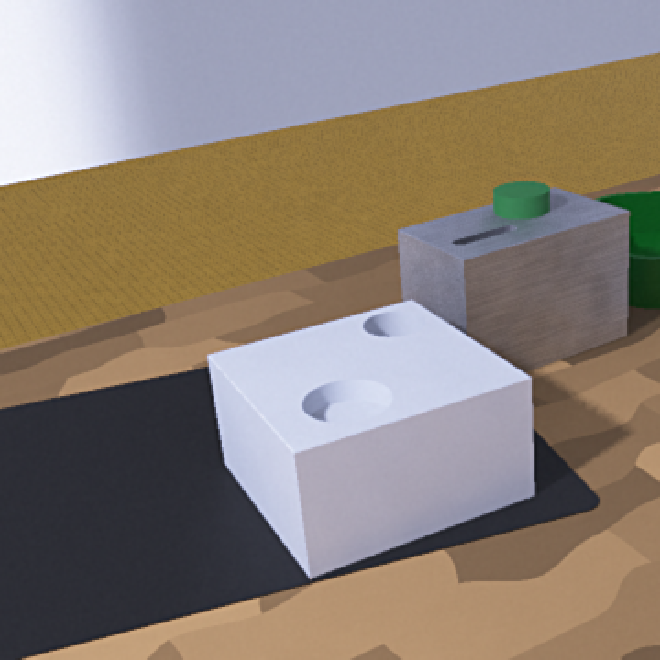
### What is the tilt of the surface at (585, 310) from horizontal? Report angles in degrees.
90°

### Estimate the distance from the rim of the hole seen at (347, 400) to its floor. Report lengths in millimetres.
10 mm

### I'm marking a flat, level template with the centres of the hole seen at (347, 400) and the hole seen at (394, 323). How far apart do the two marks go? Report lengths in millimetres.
72 mm

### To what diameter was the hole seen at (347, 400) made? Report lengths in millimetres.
35 mm

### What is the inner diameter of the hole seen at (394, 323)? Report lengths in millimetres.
28 mm

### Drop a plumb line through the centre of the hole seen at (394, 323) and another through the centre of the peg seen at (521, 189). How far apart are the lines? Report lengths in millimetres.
121 mm

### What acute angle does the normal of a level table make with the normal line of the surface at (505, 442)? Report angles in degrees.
90°

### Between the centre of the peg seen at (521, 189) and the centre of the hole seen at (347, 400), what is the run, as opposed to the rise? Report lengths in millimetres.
190 mm

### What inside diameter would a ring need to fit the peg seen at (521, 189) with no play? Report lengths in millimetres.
29 mm

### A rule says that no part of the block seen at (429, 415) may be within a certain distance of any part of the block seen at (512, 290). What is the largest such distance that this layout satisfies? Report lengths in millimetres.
25 mm

